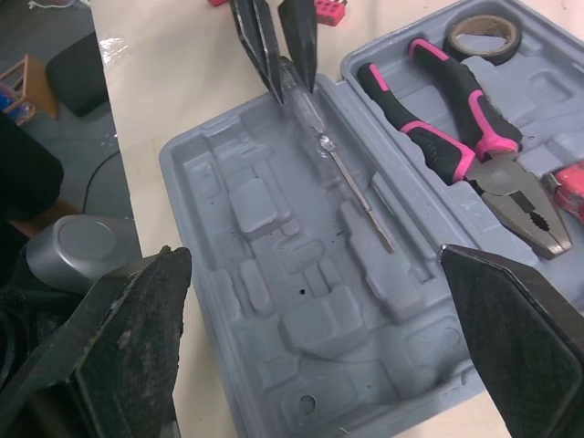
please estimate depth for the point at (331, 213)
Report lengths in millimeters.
191 millimeters or so.
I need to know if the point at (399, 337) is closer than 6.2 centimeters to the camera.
nope
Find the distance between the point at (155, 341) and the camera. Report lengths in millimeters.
Its depth is about 73 millimeters.
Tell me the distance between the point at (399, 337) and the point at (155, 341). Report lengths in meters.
approx 0.114 meters
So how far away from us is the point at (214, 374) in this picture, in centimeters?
The camera is 17.2 centimeters from the point at (214, 374).
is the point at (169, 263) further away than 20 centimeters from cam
nope
